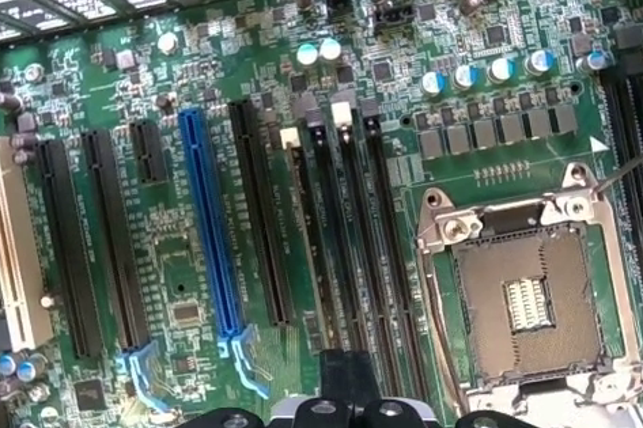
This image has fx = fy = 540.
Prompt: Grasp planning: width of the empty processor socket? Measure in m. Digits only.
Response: 0.049

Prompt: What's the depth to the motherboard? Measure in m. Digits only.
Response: 0.211

